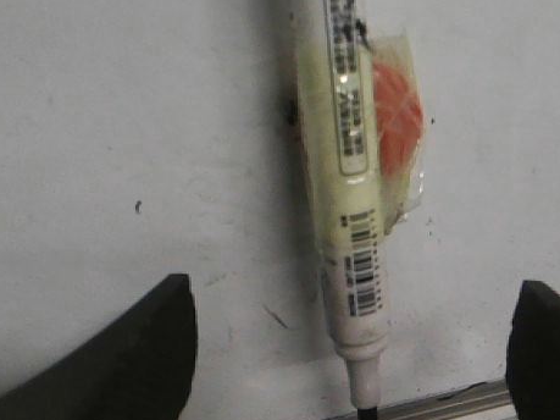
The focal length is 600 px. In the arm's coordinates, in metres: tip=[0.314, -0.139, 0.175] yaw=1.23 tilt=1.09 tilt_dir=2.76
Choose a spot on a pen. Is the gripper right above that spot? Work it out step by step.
Pen: at (344, 123)
Going straight down, the gripper lands at: (341, 377)
Gap right in the picture ≈ -0.005 m
Gap up in the picture ≈ 0.032 m
Picture right, in the arm's axes = (cos(yaw), sin(yaw)) = (cos(1.23), sin(1.23)) = (0.334, 0.942)
Picture up, in the arm's axes = (-sin(yaw), cos(yaw)) = (-0.942, 0.334)
Move = gap right × picture right + gap up × picture up = -0.005 × (0.334, 0.942) + 0.032 × (-0.942, 0.334) = (-0.032, 0.006) m
Goal = tip + move = (0.314, -0.139) + (-0.032, 0.006) = (0.282, -0.133) m
Distance to move = √((-0.032)² + 0.006²) = 0.033 m
Lined up (within 0.02 m)? 0.033 ≥ 0.02, so no
